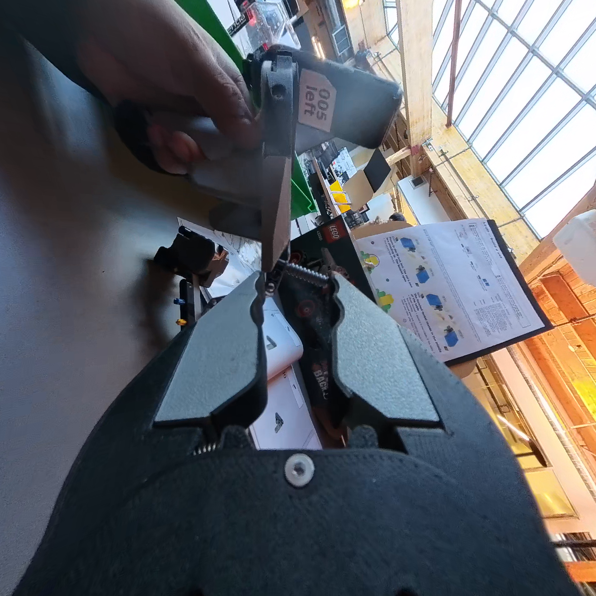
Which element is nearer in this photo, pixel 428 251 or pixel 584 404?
pixel 428 251

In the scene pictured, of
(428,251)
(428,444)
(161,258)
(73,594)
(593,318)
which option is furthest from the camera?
(593,318)

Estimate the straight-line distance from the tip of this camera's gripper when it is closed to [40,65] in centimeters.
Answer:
26.1

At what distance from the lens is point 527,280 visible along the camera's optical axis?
448.3cm

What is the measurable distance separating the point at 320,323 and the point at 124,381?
0.861ft

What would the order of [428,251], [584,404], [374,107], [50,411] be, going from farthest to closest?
[584,404]
[428,251]
[374,107]
[50,411]

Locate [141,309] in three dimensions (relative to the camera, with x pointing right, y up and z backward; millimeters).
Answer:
(-118, -9, -189)

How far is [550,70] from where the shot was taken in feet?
15.631

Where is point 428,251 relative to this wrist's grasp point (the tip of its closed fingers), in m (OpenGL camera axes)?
(0.279, 0.085, -0.383)

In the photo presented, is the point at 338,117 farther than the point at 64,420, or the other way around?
the point at 338,117

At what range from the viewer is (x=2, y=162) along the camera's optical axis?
0.481 ft

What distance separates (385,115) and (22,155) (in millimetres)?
250

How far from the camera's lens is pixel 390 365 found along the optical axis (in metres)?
0.078

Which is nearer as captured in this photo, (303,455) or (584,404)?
(303,455)

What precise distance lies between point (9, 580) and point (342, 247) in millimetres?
384

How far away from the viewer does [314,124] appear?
21.8cm

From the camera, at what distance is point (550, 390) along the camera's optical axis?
186.32 inches

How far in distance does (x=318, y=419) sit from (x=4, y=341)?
34.1 cm

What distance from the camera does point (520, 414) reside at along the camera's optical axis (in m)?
4.903

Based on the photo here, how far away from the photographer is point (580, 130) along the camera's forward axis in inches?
180.70

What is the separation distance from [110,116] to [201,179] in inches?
7.18

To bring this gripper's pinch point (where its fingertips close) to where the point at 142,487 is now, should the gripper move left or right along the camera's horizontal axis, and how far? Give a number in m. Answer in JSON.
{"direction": "left", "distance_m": 0.029}

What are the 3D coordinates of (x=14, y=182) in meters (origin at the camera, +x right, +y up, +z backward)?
(-0.168, 0.068, -0.148)

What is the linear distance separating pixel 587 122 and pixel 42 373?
756.9 centimetres

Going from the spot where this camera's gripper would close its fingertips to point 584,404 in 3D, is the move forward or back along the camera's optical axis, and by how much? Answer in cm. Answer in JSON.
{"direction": "forward", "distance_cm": 400.3}

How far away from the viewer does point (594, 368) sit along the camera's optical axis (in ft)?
12.990

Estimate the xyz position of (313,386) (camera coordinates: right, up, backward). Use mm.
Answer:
(24, -131, -368)
